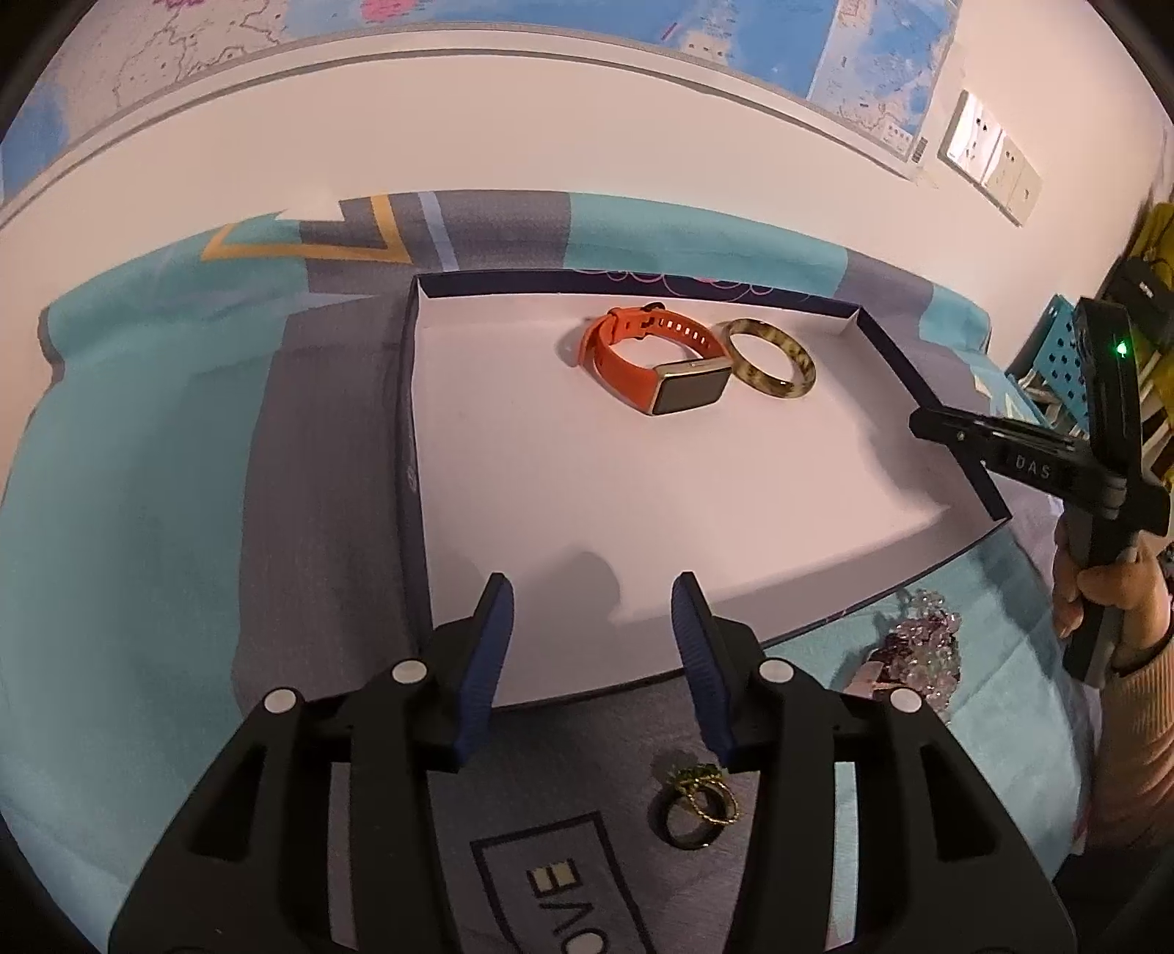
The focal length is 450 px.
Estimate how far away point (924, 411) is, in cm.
21.7
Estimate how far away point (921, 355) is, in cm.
31.8
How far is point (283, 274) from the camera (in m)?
0.214
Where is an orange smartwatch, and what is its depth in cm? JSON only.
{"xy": [679, 385], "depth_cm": 18.7}
